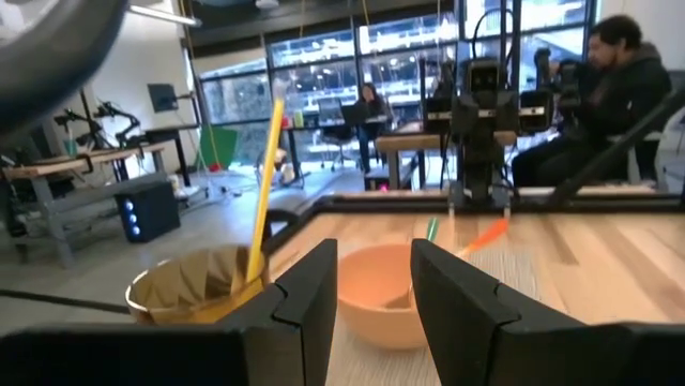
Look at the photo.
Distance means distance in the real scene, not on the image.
**Question:** Tell me how far it is between the spot at pixel column 633, row 158 and the spot at pixel column 203, row 32.
**Answer:** about 5.40 m

**Question:** Tell me how far it is between the spot at pixel column 313, row 57 and the spot at pixel column 110, row 79.
**Answer:** about 2.44 m

**Question:** Tell me how far it is between the spot at pixel column 577, row 38 and the spot at pixel column 160, row 255.
**Answer:** about 4.80 m

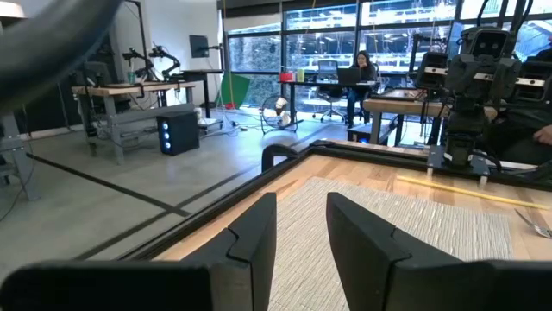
**Question:** Tell me how far it is between the spot at pixel column 314, row 180 and the spot at pixel column 201, row 111.
**Answer:** about 4.62 m

**Question:** Tell me how far it is between the spot at pixel column 503, row 79 and the spot at pixel column 66, row 119.
**Answer:** about 5.18 m

**Question:** Tell me how far it is between the spot at pixel column 98, row 122 and the spot at pixel column 15, row 207.
**Answer:** about 1.67 m

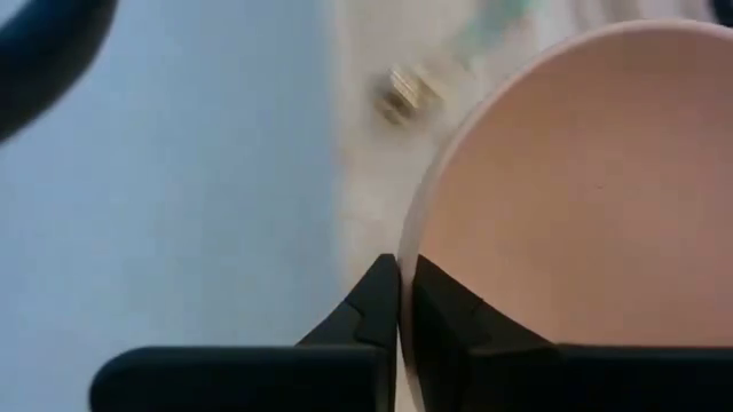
**Question:** Tell me how far it is between the spot at pixel column 93, row 279 and the spot at pixel column 582, row 151.
**Answer:** about 0.28 m

**Question:** Tell me how far it is between the spot at pixel column 119, row 113 and the spot at pixel column 186, row 299.
**Answer:** about 0.14 m

**Question:** Tell me how far it is between the spot at pixel column 669, row 215 and the spot at pixel column 435, row 248.
**Answer:** about 0.09 m

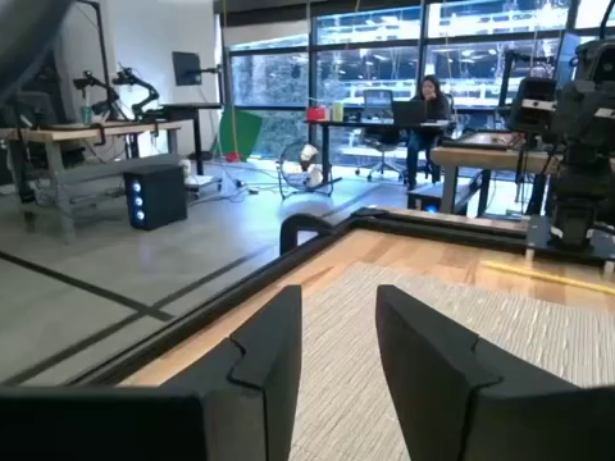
**Question:** Tell me how far it is between the spot at pixel column 26, row 293 and the spot at pixel column 291, row 359.
**Answer:** about 2.80 m

**Question:** Tell me how far it is between the spot at pixel column 188, row 99 and the spot at pixel column 533, row 35.
**Answer:** about 3.49 m

**Question:** Tell me how far it is between the spot at pixel column 108, row 366 and the spot at pixel column 209, row 36.
**Answer:** about 5.40 m

